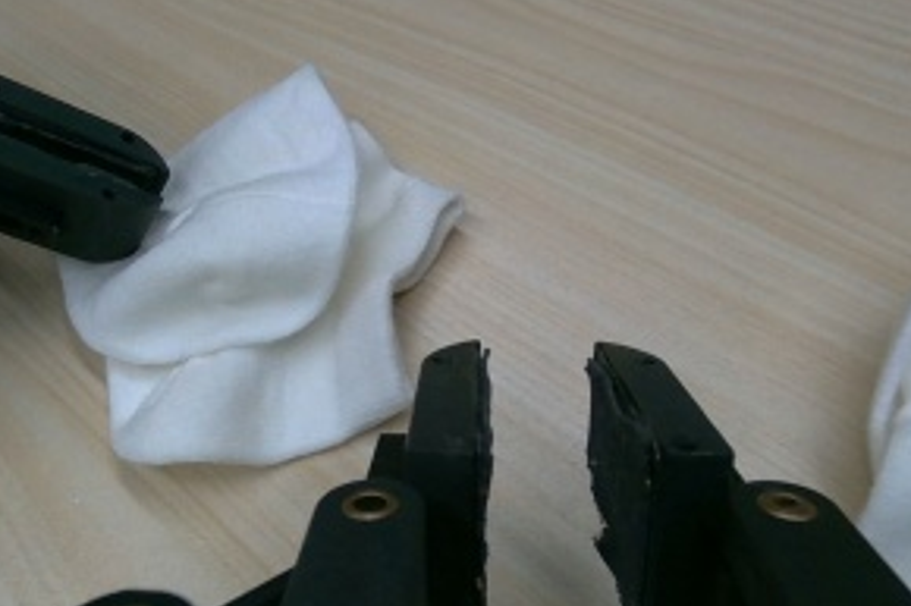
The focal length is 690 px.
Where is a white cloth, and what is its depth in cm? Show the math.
Pixel: (240, 321)
Edge pixels: (114, 442), (403, 176)
Span in the image = sqrt((403 - 114)**2 + (442 - 176)**2) = 393 px
Actual span ~ 9.0 cm
Depth = focal length * actual span / span in the image = 690 * 9.0 / 393 = 15.8 cm
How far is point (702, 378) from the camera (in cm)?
14.6
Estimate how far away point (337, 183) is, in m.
0.15
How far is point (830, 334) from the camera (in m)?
0.15
